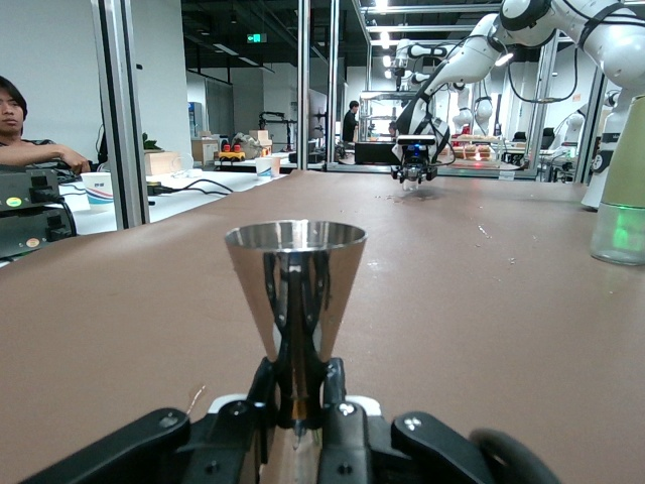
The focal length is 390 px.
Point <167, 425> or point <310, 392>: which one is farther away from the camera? point <310, 392>
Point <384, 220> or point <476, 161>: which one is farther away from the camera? point <476, 161>
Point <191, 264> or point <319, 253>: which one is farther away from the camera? point <191, 264>
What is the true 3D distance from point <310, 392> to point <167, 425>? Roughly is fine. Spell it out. forty-seven millimetres
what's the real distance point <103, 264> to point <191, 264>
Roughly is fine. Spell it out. one hundred seventeen millimetres
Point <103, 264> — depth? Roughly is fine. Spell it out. five hundred seventeen millimetres
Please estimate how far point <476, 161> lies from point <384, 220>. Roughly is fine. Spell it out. one thousand eight hundred forty-six millimetres
